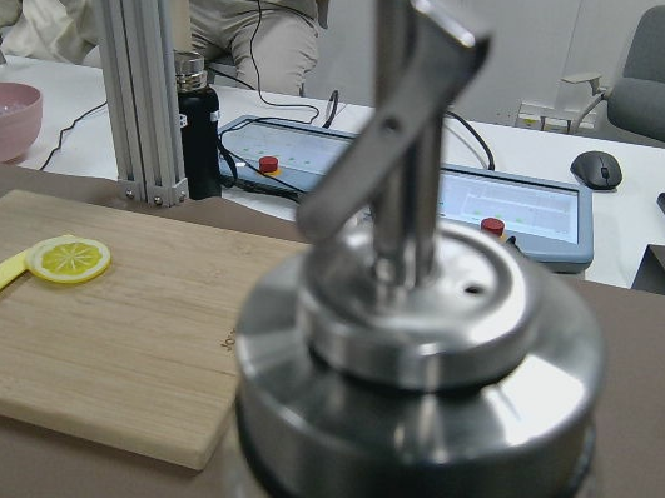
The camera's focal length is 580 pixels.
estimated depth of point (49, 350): 40.2 cm
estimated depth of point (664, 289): 61.5 cm
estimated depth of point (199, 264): 49.9 cm
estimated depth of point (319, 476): 16.2 cm
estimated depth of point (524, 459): 15.4 cm
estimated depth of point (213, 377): 38.8 cm
